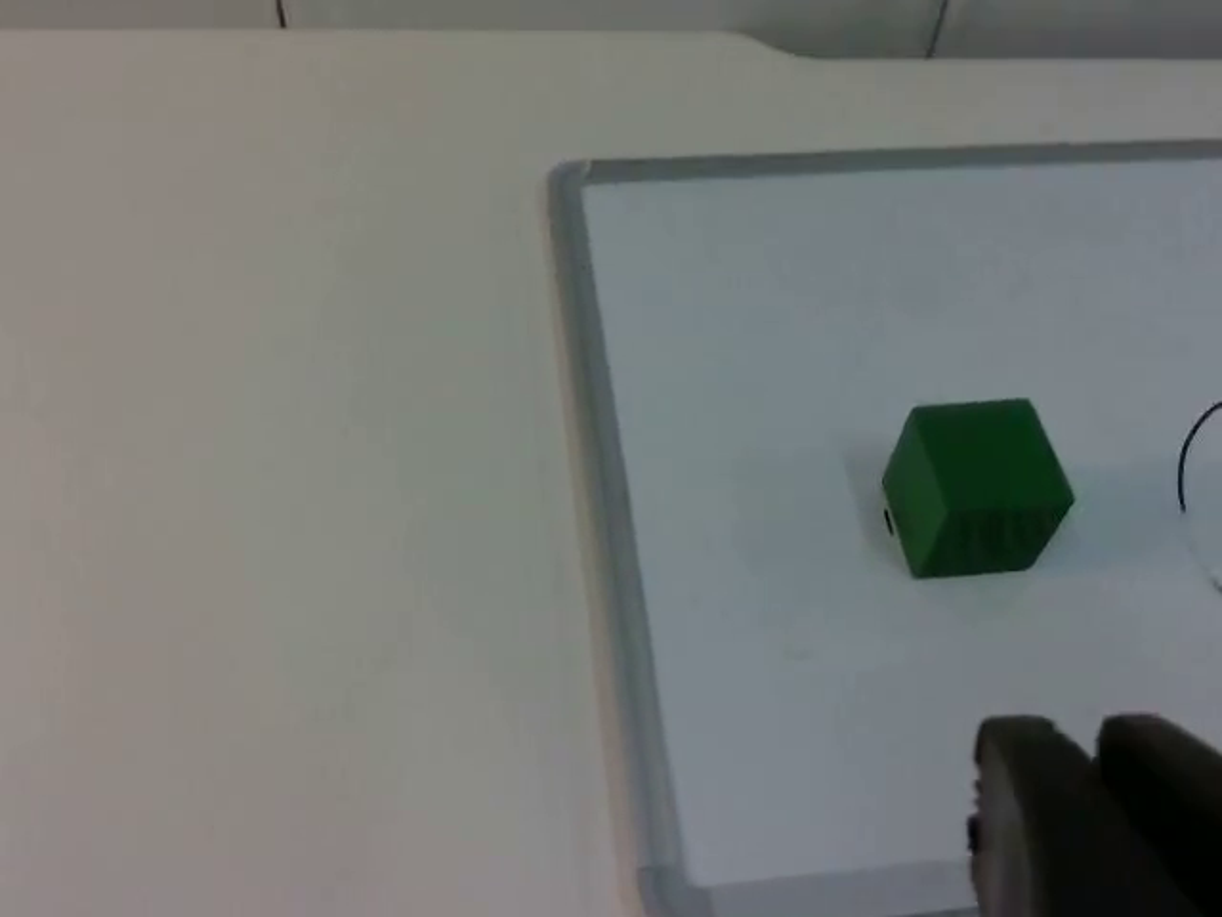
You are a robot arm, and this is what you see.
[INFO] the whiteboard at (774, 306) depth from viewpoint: 56.1 cm.
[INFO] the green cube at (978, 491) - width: 7.0 cm.
